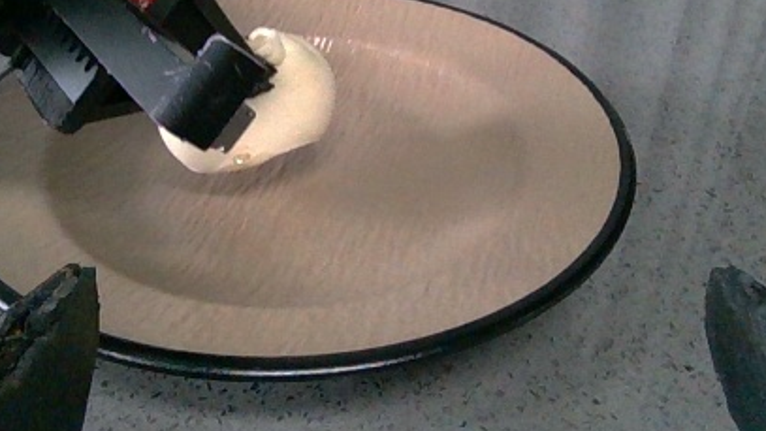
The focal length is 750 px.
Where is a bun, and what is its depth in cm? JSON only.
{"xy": [281, 102], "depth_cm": 23.0}
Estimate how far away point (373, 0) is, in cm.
33.8
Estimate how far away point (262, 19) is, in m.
0.335
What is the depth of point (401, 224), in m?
0.255
